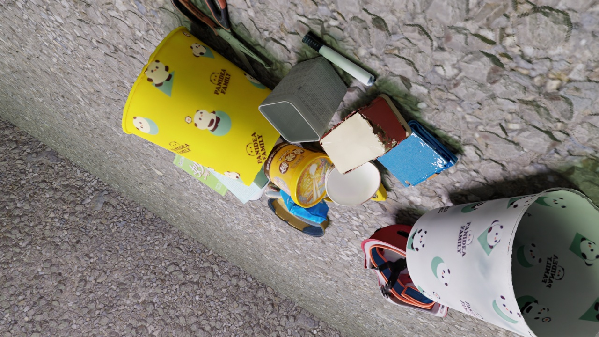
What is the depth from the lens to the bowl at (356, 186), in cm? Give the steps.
Edges: (324, 183), (380, 183)
Physical size across the line of sight ≈ 11.5 cm
Size in pixels = 380 − 324 = 56 px
Focal length ≈ 430 px
Depth = focal length × physical size / size in pixels = 430 × 11.5 / 56 = 88.3 cm
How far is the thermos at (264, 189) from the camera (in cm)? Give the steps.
Edges: (282, 140), (255, 200)
Physical size across the line of sight ≈ 16.0 cm
Size in pixels = √((282 − 255)² + (200 − 140)²) = 66 px
Depth = focal length × physical size / size in pixels = 430 × 16.0 / 66 = 104.2 cm
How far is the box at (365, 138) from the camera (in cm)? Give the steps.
Edges: (330, 159), (400, 112)
Physical size across the line of sight ≈ 14.4 cm
Size in pixels = √((400 − 330)² + (159 − 112)²) = 84 px
Depth = focal length × physical size / size in pixels = 430 × 14.4 / 84 = 73.7 cm
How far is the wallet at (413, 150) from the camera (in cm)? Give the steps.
Edges: (407, 122), (454, 165)
Physical size across the line of sight ≈ 11.1 cm
Size in pixels = √((454 − 407)² + (165 − 122)²) = 64 px
Depth = focal length × physical size / size in pixels = 430 × 11.1 / 64 = 74.6 cm
